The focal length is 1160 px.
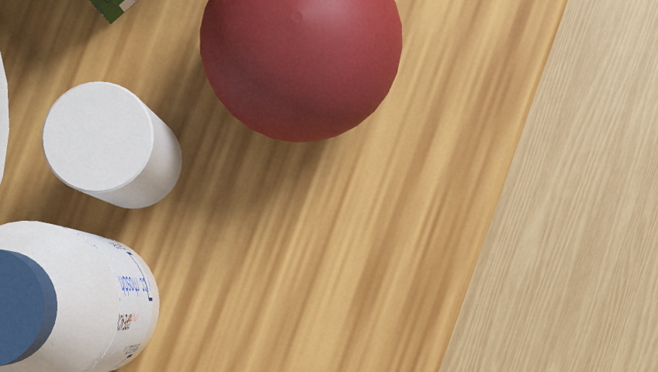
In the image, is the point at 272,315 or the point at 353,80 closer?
the point at 353,80

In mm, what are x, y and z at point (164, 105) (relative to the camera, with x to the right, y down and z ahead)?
(-59, -29, 415)

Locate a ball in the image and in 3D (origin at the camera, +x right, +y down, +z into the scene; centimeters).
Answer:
[301, 63], at (-0.8, -3.7, 35.1)

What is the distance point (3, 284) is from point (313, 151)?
5.86 inches

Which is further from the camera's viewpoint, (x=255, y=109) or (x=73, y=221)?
(x=73, y=221)

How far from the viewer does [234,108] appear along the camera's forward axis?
0.371 metres

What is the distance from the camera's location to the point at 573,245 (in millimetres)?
1220

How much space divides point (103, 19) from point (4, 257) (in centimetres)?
15.0

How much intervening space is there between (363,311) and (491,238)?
0.831 meters

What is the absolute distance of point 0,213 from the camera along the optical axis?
1.352ft

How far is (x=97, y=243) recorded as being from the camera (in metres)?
0.348

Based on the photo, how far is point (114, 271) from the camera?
34.0 centimetres

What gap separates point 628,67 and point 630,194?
137 millimetres

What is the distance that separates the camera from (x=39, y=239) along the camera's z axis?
0.317 metres

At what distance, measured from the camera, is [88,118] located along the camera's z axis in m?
0.352

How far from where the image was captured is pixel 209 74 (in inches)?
14.64

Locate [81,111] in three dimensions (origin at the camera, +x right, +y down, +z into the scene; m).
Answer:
(-0.075, -0.023, 0.353)

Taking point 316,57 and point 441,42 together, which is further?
point 441,42
